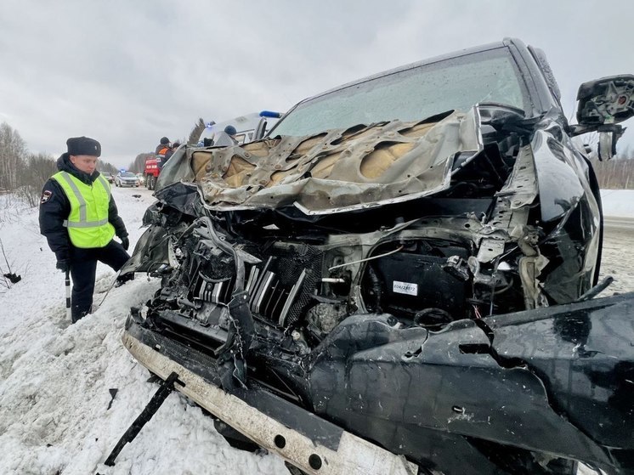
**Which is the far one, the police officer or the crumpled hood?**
the police officer

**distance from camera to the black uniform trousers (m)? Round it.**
about 3.7 m

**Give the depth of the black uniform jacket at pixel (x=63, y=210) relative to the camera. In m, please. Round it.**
about 3.6 m

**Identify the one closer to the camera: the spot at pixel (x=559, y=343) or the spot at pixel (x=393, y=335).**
the spot at pixel (x=559, y=343)

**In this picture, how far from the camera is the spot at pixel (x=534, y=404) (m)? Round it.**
about 1.4 m

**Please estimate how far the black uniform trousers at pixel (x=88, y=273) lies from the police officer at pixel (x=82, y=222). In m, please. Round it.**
about 0.5 m

